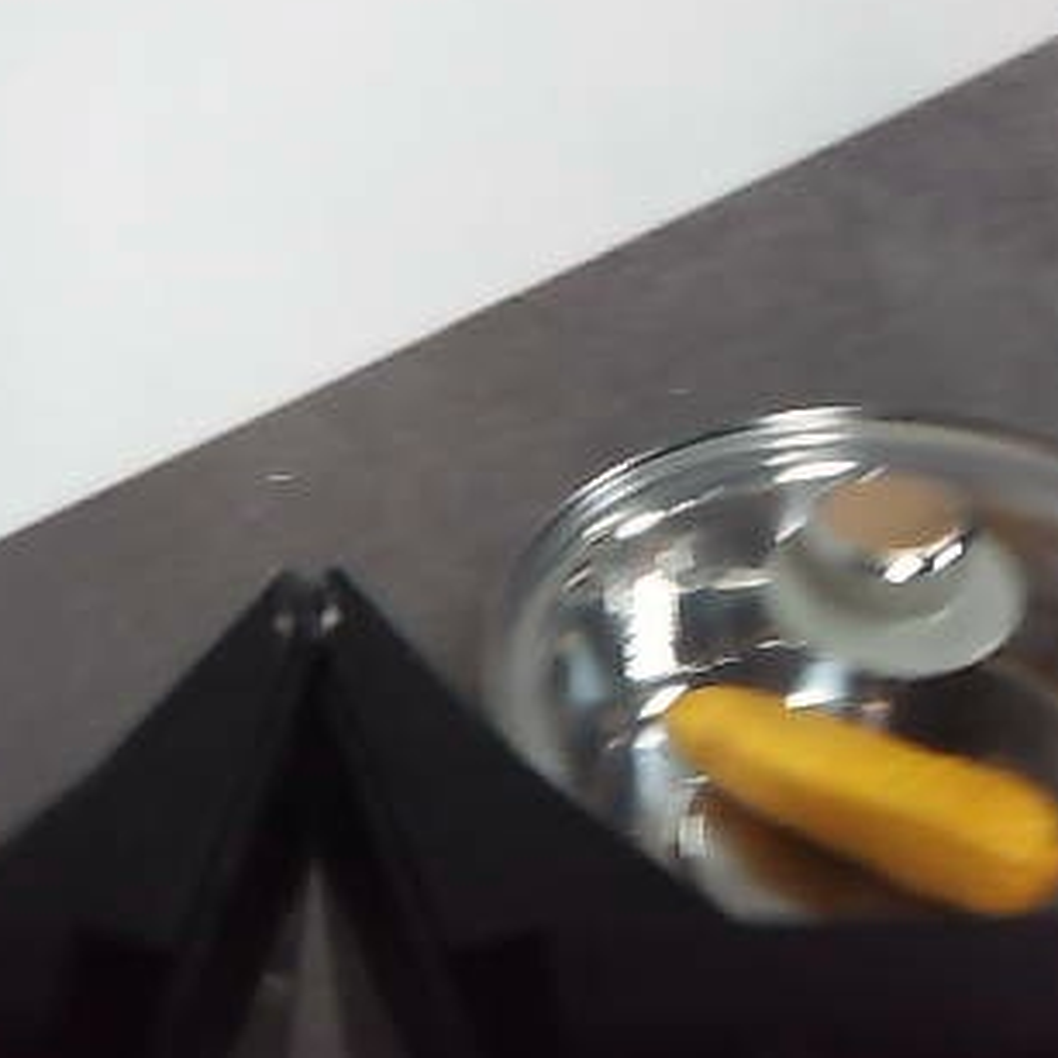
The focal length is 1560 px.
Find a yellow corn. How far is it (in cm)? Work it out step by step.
Pixel: (959, 832)
Edges: (848, 857), (887, 736)
Apparent size = √((887 - 848)² + (857 - 736)²) = 127 px
Physical size ≈ 4.1 cm
Distance = focal length · physical size / apparent size = 1560 · 4.1 / 127 = 50.4 cm
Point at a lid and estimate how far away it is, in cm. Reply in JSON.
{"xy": [859, 546], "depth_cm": 44.7}
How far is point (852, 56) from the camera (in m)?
1.008
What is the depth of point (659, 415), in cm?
81.6
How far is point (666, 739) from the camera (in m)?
0.565
